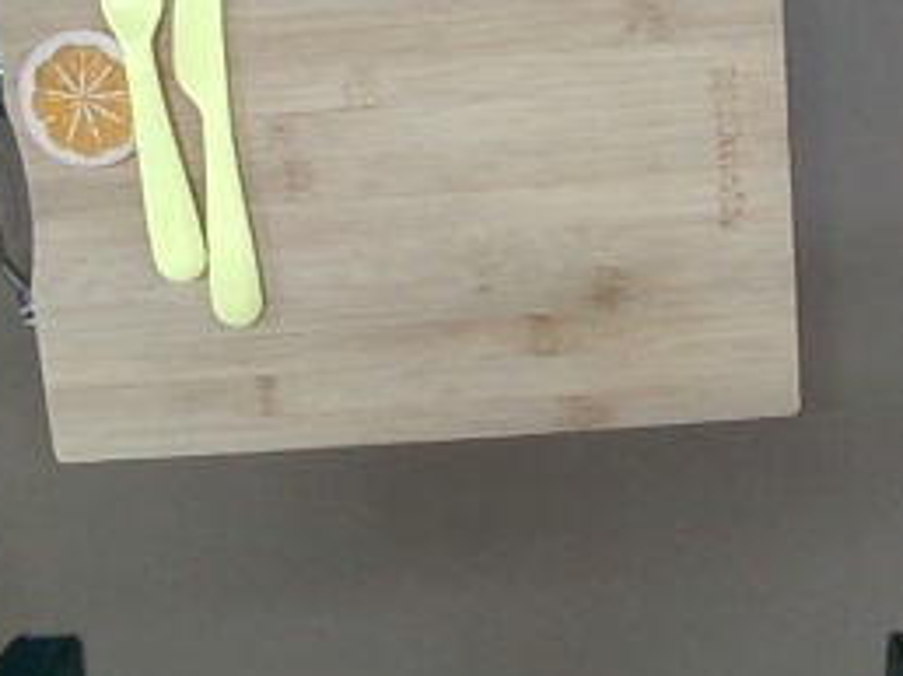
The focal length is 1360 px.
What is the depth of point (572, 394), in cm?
59.1
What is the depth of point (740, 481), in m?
0.610
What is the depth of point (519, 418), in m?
0.593
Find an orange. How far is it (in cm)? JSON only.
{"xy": [78, 117], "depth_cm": 56.7}
